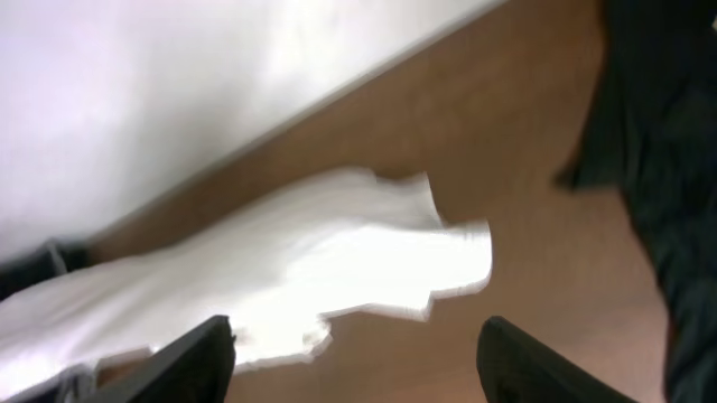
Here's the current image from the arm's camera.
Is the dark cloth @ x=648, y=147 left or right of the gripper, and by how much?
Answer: 12.3 in right
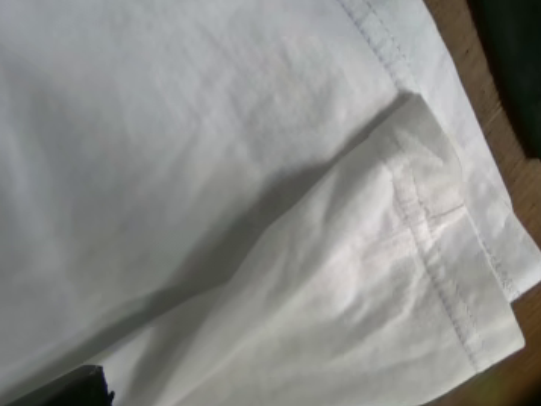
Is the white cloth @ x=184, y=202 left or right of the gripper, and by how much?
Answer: 2.1 in left
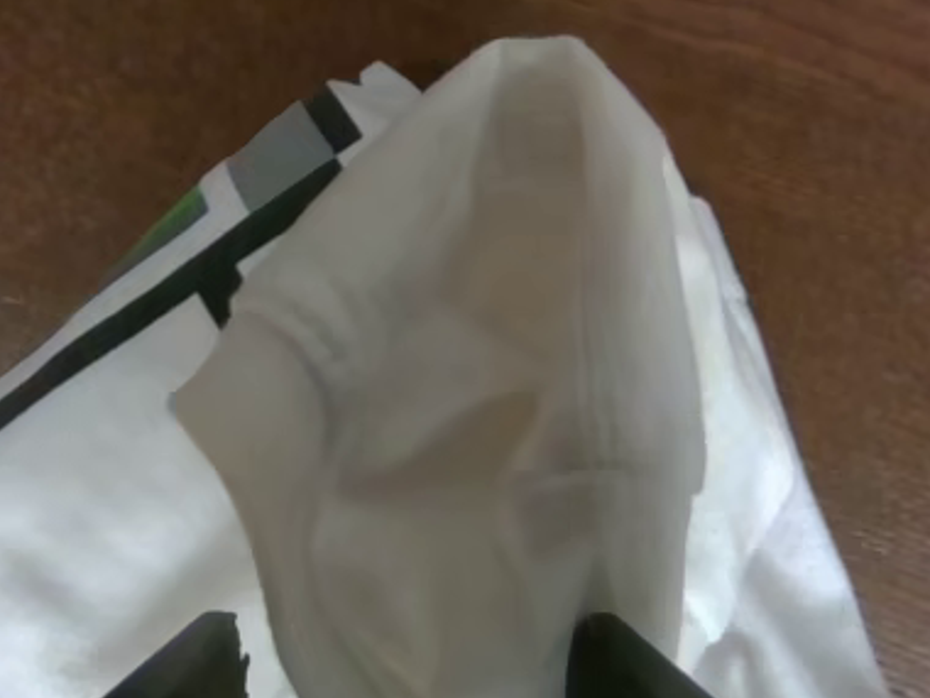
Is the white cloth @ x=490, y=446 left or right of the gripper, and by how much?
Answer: 0.4 in right
